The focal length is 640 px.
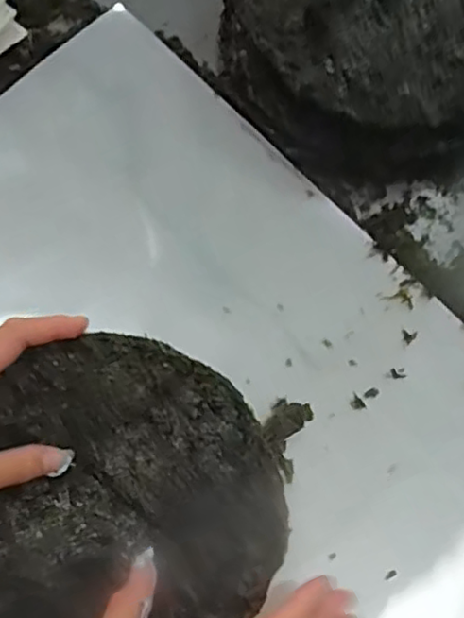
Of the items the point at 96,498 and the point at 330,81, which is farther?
the point at 330,81

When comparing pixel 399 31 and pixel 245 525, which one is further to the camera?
pixel 399 31

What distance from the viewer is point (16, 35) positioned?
0.493m

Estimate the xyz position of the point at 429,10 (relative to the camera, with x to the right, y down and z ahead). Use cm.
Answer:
(13.0, -19.2, 50.0)

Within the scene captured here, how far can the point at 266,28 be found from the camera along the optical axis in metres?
0.477

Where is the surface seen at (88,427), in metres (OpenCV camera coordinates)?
(-0.083, 0.070, 0.361)

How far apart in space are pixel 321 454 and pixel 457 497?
0.091 meters

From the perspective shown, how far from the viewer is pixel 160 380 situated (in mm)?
378

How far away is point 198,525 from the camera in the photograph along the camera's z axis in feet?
1.099

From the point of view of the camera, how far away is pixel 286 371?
0.429 metres

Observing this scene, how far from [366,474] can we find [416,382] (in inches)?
2.84

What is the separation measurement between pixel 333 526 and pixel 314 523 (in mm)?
13

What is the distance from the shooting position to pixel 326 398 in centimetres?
42.5

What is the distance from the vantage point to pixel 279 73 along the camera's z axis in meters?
0.466

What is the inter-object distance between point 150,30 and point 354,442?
1.087ft

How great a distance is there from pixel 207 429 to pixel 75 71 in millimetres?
275

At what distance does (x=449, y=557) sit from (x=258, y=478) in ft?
0.486

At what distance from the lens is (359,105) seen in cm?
46.7

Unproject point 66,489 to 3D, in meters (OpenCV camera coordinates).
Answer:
(-0.094, 0.103, 0.347)

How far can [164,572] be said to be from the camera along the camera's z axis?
0.324 m
